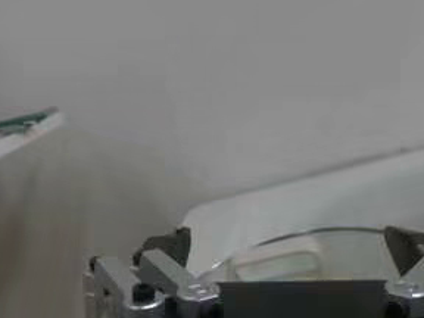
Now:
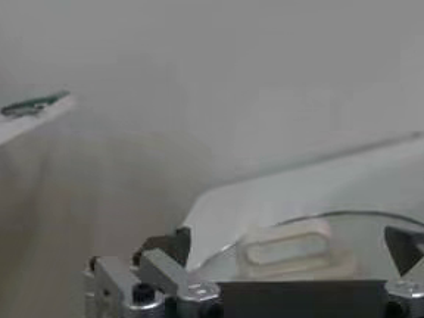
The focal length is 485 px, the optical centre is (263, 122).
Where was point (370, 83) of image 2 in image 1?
[357, 98]
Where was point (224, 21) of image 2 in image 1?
[213, 37]
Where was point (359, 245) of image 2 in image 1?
[350, 262]
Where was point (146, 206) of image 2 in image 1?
[135, 222]
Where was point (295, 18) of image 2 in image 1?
[283, 35]
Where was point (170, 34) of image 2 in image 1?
[158, 50]
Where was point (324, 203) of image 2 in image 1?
[314, 219]
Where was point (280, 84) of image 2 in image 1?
[269, 100]
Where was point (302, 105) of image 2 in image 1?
[291, 120]
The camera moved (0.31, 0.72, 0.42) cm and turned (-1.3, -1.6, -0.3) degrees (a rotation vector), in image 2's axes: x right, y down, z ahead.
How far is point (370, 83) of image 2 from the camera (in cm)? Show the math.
Same point in image 1: (357, 98)
Lens distortion: small
Corrected for the turn = (357, 98) rotated by (1.3, 1.6, 0.3) degrees = (371, 87)
Shift in y = 87 - 83 = 4 px, too small to triangulate
Estimated depth ≈ 69.7 cm
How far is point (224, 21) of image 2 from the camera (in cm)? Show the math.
Same point in image 1: (213, 37)
Lens distortion: small
Corrected for the turn = (213, 37) rotated by (1.3, 1.6, 0.3) degrees = (227, 26)
Shift in y = 26 - 21 = 5 px, too small to triangulate
Estimated depth ≈ 70.2 cm
